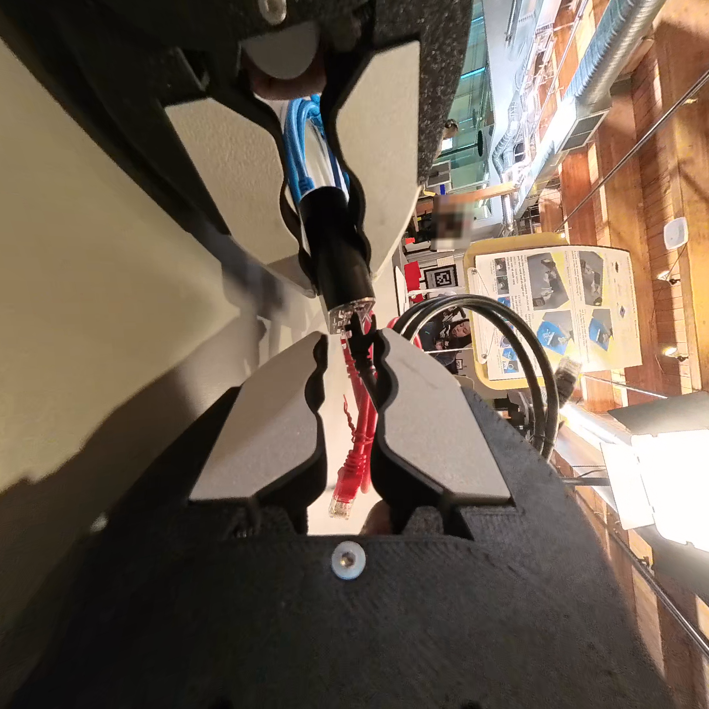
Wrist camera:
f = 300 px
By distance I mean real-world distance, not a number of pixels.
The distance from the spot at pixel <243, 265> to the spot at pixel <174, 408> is 3.0in.
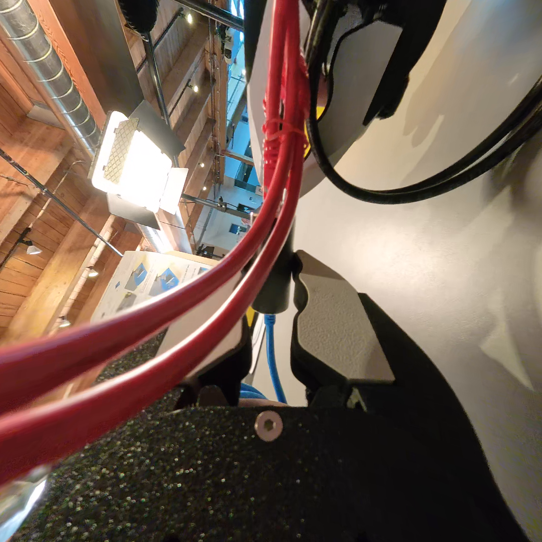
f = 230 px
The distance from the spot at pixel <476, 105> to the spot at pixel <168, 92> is 226.9in.
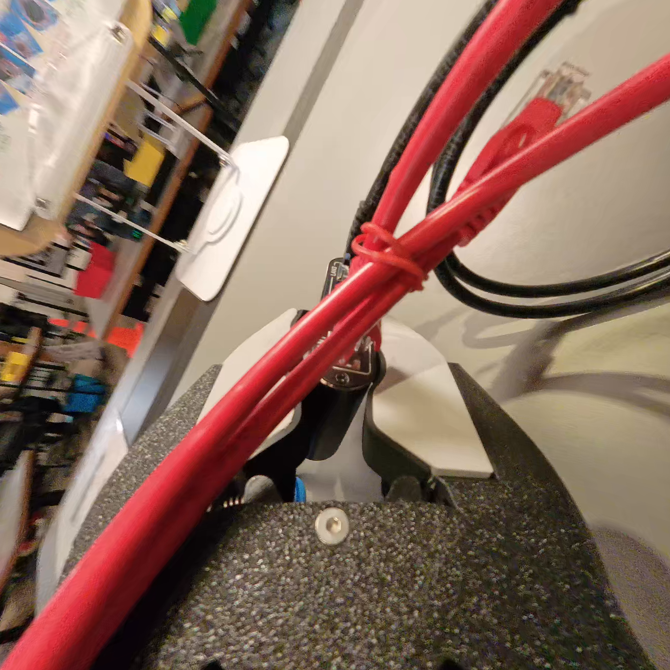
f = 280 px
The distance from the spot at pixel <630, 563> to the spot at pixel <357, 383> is 4.6in.
